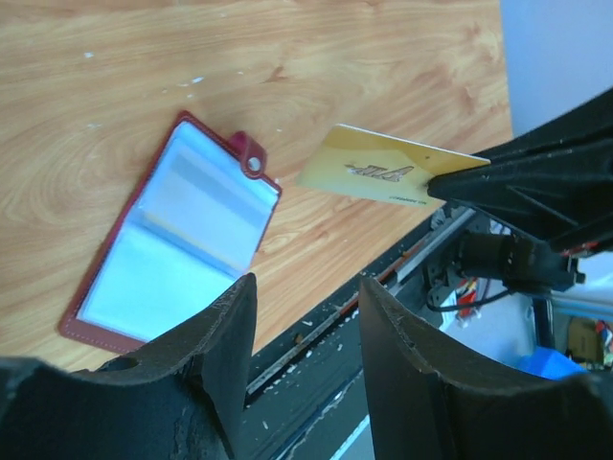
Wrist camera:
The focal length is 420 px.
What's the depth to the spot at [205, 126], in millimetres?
about 288 mm
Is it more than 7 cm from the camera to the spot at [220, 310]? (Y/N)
Y
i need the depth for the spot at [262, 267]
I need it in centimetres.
about 33.6 cm
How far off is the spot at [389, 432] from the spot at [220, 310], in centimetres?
about 4.9 cm
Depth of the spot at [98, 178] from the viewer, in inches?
about 9.6 in
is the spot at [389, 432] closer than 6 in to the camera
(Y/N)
Y
